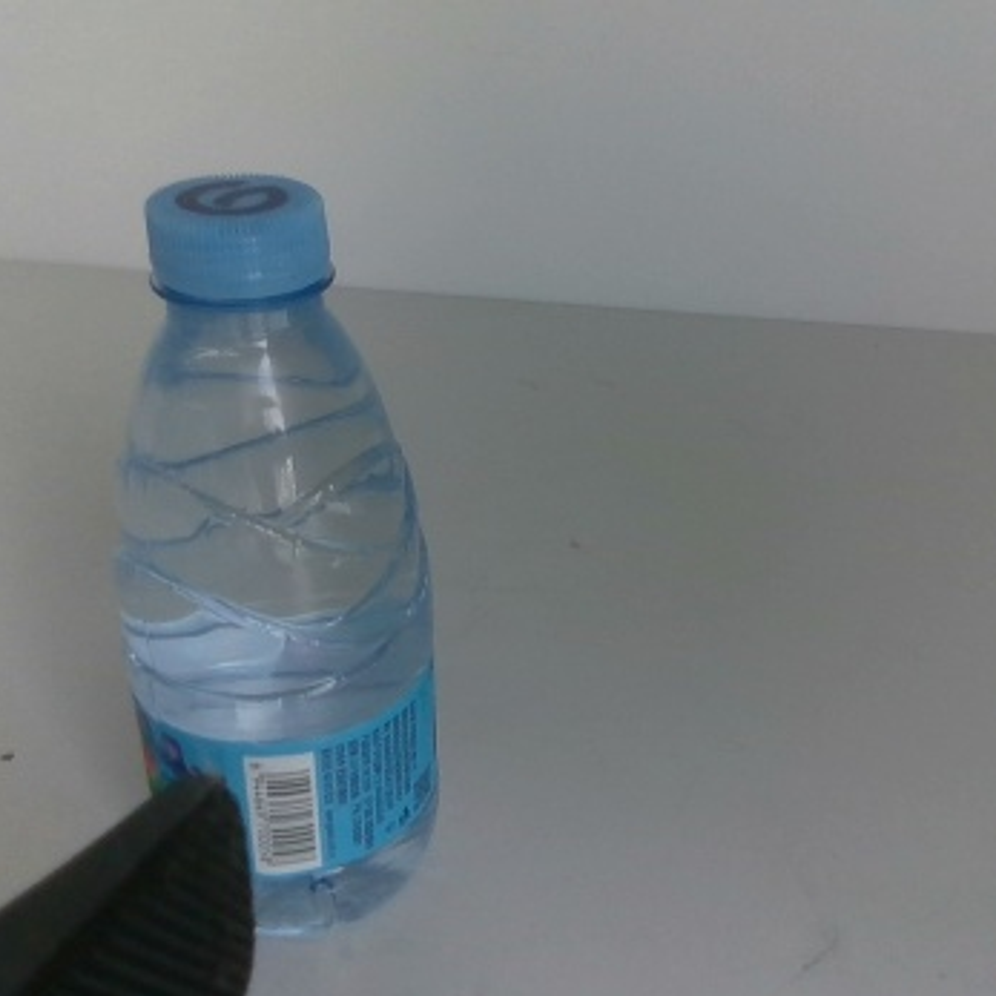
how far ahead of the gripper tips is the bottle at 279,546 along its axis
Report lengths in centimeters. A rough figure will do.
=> 13 centimeters ahead.
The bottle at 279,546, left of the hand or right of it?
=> Pretty sure it's left.
